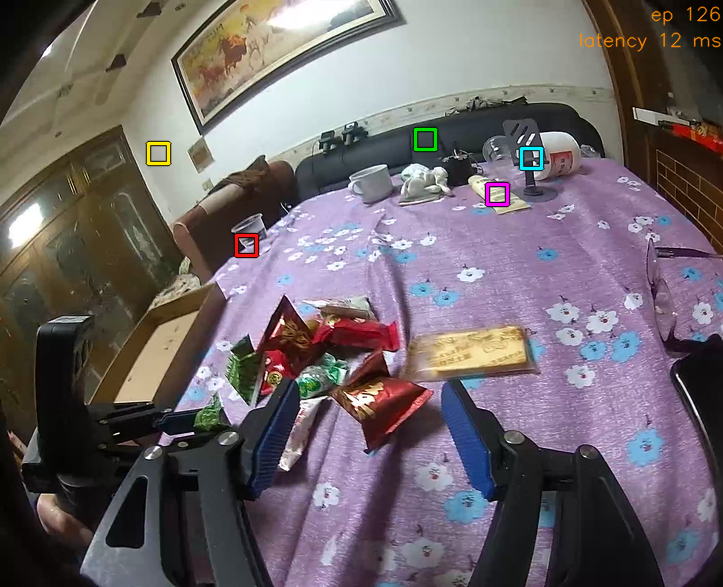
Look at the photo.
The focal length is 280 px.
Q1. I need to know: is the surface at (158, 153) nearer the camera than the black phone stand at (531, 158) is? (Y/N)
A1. N

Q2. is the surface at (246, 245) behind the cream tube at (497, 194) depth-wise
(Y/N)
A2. Y

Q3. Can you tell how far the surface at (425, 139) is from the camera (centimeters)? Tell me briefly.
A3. Around 126.3 cm.

